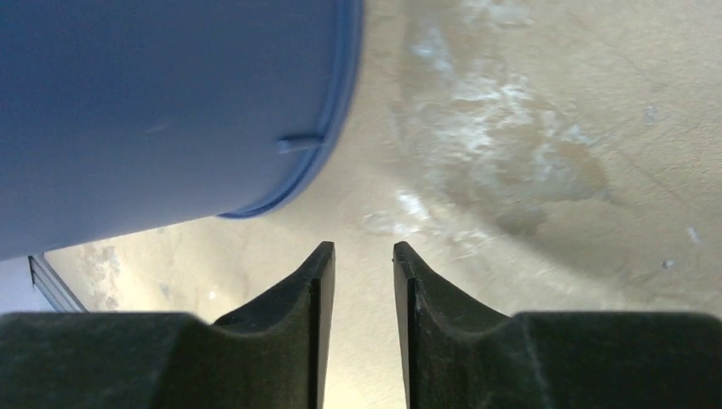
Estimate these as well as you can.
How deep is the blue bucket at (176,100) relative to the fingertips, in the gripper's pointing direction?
2.8 centimetres.
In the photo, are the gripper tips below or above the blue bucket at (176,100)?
Below.
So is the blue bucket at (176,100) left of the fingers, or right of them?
Left.
